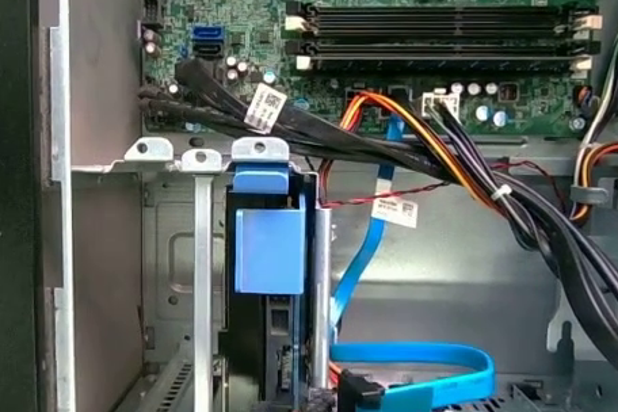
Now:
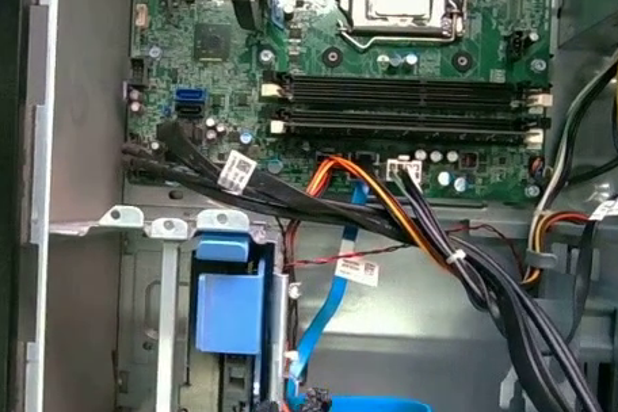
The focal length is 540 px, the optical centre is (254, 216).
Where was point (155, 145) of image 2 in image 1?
[173, 88]
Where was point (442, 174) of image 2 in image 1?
[480, 108]
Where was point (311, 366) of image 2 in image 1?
[346, 317]
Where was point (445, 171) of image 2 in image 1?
[483, 105]
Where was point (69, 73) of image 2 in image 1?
[81, 6]
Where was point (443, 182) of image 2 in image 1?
[481, 117]
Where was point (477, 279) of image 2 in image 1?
[525, 216]
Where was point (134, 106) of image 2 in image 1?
[149, 47]
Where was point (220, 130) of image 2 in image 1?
[241, 70]
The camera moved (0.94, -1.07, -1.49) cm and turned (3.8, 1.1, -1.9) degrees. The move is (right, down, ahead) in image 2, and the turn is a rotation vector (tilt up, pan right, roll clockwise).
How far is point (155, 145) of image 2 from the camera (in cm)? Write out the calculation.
Same point in image 1: (173, 88)
Lens distortion: small
Corrected for the turn = (173, 88) rotated by (-3.8, -1.1, 1.9) degrees = (167, 122)
Disparity in y = 122 − 145 = -23 px
Pixels from centre = 122 − 216 = -94 px
Depth = (focal length × move down − pixels from centre × move ahead) / disparity = (540 × (-1.07) − (-94) × (-1.49)) / (-23) = (-577.8 − 140.06) / (-23) = -717.86 / (-23) = 31.2 cm
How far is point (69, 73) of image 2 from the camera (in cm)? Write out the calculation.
Same point in image 1: (81, 6)
Lens distortion: small
Corrected for the turn = (81, 6) rotated by (-3.8, -1.1, 1.9) degrees = (80, 39)
Disparity in y = 39 − 73 = -34 px
Pixels from centre = 39 − 216 = -177 px
Depth = (focal length × move down − pixels from centre × move ahead) / disparity = (540 × (-1.07) − (-177) × (-1.49)) / (-34) = (-577.8 − 263.73) / (-34) = -841.53 / (-34) = 24.8 cm
